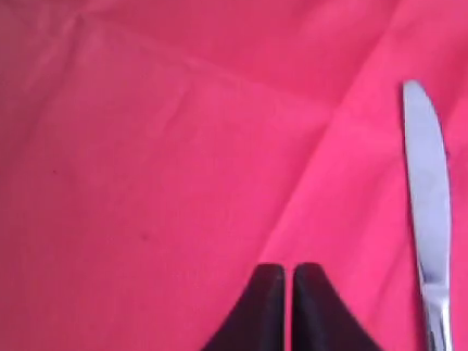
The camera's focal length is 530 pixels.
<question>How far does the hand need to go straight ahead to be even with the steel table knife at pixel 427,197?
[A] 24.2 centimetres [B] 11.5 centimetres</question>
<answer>[B] 11.5 centimetres</answer>
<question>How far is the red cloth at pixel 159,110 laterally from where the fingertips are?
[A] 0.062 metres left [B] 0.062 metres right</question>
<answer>[A] 0.062 metres left</answer>
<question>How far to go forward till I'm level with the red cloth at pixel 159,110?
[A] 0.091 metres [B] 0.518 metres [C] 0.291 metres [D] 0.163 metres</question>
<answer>[D] 0.163 metres</answer>
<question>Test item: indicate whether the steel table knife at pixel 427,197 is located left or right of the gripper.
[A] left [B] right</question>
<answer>[B] right</answer>
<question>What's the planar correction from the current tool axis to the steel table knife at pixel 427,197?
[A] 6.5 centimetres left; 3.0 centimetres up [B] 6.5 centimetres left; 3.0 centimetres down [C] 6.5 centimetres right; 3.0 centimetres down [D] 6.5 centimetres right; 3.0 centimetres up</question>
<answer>[C] 6.5 centimetres right; 3.0 centimetres down</answer>
